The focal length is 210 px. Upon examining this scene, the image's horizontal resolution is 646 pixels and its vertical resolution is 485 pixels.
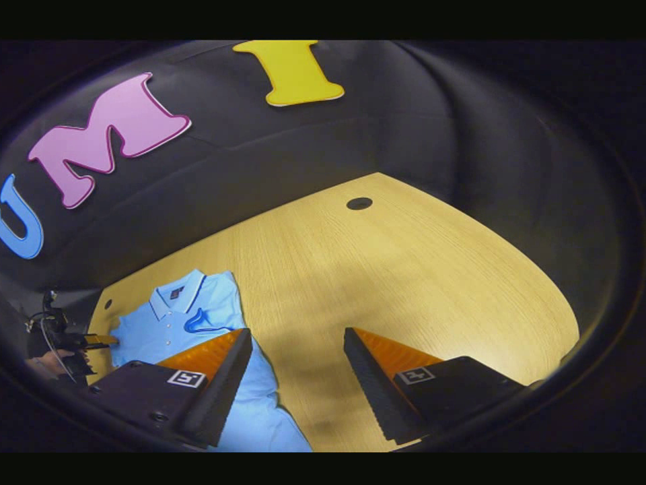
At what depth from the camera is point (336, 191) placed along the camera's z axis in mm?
530

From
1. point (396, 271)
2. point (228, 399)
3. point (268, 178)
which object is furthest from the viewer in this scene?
point (268, 178)

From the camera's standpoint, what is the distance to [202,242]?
19.33 inches

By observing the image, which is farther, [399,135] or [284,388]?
[399,135]

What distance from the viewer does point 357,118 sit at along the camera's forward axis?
403mm

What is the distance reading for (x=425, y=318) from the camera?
219 mm

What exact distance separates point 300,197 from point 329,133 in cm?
21.8

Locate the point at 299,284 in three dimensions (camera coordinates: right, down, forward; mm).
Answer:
(-37, 75, 313)

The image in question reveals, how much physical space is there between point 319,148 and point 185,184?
12.78 inches

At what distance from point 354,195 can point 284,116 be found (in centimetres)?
27.4

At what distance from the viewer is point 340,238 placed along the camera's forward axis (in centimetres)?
37.7

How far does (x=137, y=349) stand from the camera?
0.726 ft

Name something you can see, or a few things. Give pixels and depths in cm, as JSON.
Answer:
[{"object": "shirt", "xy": [219, 306], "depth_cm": 30.0}]

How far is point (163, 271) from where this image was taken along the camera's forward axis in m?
0.424

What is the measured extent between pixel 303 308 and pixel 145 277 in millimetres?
523

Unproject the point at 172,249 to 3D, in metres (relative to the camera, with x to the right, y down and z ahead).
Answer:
(-0.431, 0.014, 0.470)

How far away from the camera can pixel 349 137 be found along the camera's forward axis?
44.7cm

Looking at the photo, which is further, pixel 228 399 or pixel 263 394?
pixel 263 394
